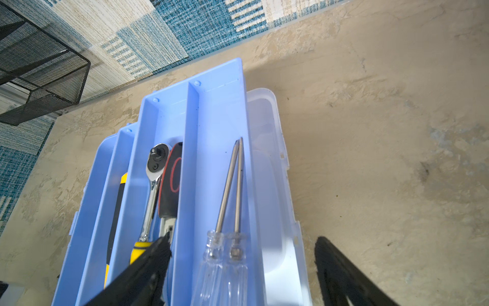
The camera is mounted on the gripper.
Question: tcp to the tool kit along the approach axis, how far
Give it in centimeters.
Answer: 5.0 centimetres

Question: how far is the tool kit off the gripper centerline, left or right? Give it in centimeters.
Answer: Left by 5.8 centimetres

